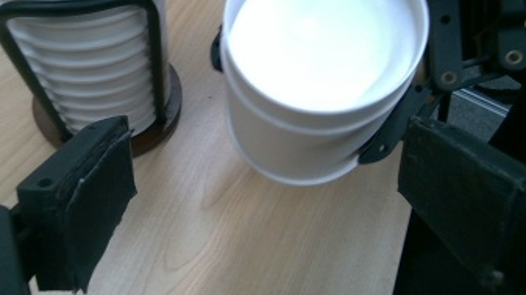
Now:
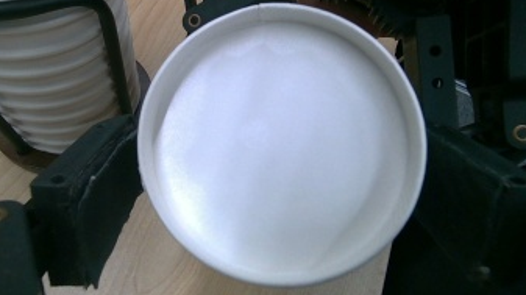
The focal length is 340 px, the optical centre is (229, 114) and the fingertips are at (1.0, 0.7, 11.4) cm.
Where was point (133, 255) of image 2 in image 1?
[163, 235]
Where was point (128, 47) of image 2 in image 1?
[165, 45]
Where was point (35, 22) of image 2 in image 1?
[94, 18]
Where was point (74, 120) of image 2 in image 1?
[113, 110]
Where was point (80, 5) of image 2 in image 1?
[133, 4]
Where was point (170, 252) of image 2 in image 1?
[197, 234]
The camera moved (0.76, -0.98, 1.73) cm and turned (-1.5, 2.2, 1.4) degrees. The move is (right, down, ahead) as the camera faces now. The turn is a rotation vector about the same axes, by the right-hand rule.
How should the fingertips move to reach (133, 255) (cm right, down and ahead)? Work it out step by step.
Match in image 1: (163, 235)
Lens distortion: small
Without the rotation = (163, 235) rotated by (1.5, -2.2, -1.4) degrees = (153, 228)
Shift in y = 228 - 255 = -27 px
Pixels from centre = 228 - 114 = 114 px
Depth = (focal length · move down - pixels from centre · move ahead) / shift = (340 · (-0.98) - 114 · 1.73) / (-27) = (-333.2 - 197.22) / (-27) = -530.42 / (-27) = 19.6 cm
Right of the camera = (x - centre x) · depth / focal length = (133 - 229) · 19.6 / 340 = -5.5 cm
Down from the camera = (y - centre y) · depth / focal length = (255 - 114) · 19.6 / 340 = 8.1 cm
Offset = (right, down, depth) - fingertips = (-5.5, 8.1, 19.6) - (1.0, 0.7, 11.4) = (-6.5, 7.4, 8.2) cm
Would the fingertips close on that exact spot? no
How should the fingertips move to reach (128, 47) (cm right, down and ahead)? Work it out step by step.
Match in image 1: (165, 45)
Lens distortion: small
Without the rotation = (165, 45) rotated by (1.5, -2.2, -1.4) degrees = (149, 37)
Shift in x = 149 - 128 = 21 px
Pixels from centre = 149 - 229 = -80 px
Depth = (focal length · move right - pixels from centre · move ahead) / shift = (340 · 0.76 - (-80) · 1.73) / 21 = (258.4 - (-138.4)) / 21 = 396.8 / 21 = 18.9 cm
Right of the camera = (x - centre x) · depth / focal length = (128 - 229) · 18.9 / 340 = -5.6 cm
Down from the camera = (y - centre y) · depth / focal length = (47 - 114) · 18.9 / 340 = -3.7 cm
Offset = (right, down, depth) - fingertips = (-5.6, -3.7, 18.9) - (1.0, 0.7, 11.4) = (-6.6, -4.4, 7.5) cm
Would the fingertips close on that exact spot? no
